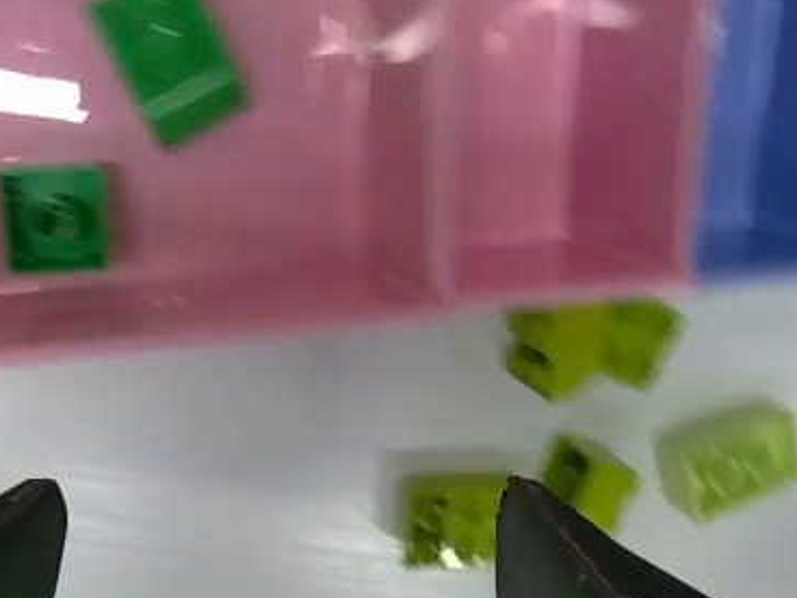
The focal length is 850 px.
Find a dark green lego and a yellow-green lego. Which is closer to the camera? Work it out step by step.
Dark green lego: at (154, 22), depth ≈ 24.2 cm
Yellow-green lego: at (581, 475), depth ≈ 31.5 cm
Compare the depths: 24.2 < 31.5
Closer: dark green lego
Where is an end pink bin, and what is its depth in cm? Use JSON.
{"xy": [477, 66], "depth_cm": 28.3}
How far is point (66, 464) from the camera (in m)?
0.304
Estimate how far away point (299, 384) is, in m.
0.310
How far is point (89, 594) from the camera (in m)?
0.322
